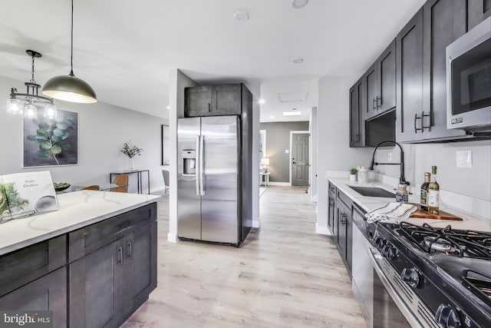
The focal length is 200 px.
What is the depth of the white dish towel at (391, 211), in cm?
135.0
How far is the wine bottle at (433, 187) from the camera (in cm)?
140.3
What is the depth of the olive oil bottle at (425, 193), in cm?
150.3
